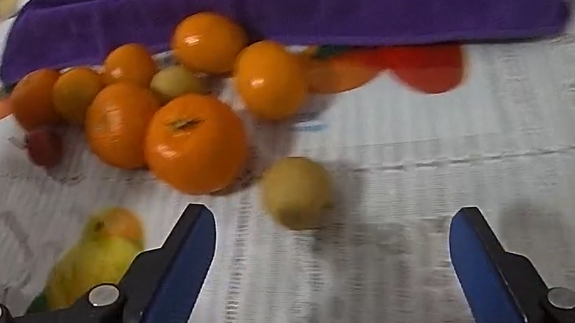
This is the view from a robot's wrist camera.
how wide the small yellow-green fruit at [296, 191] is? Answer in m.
0.029m

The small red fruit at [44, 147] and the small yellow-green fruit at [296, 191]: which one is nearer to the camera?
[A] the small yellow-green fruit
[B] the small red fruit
A

